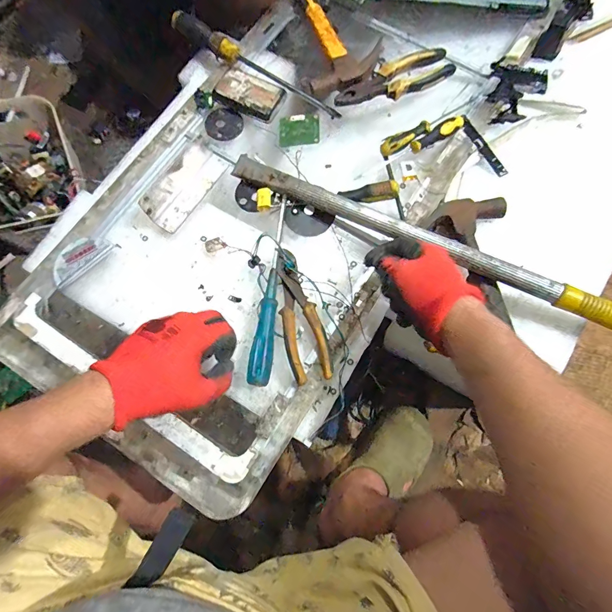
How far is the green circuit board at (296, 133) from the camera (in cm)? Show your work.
Opposite edges: (278, 130), (319, 130)
Actual size parallel to the image plane ≈ 6.0 cm
Size in pixels = 319 − 278 = 41 px
Focal length ≈ 370 px
Distance from the camera = focal length × actual size ÷ size in pixels = 370 × 6.0 ÷ 41 = 54.1 cm
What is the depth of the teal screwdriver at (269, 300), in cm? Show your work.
Opposite edges: (285, 199), (254, 386)
Actual size parallel to the image plane ≈ 24.1 cm
Size in pixels = √((285 − 254)² + (386 − 199)²) = 190 px
Distance from the camera = focal length × actual size ÷ size in pixels = 370 × 24.1 ÷ 190 = 46.9 cm
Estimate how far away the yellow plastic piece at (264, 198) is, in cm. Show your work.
Opposite edges: (264, 187), (264, 209)
Actual size parallel to the image plane ≈ 3.0 cm
Size in pixels = 209 − 187 = 22 px
Distance from the camera = focal length × actual size ÷ size in pixels = 370 × 3.0 ÷ 22 = 50.5 cm
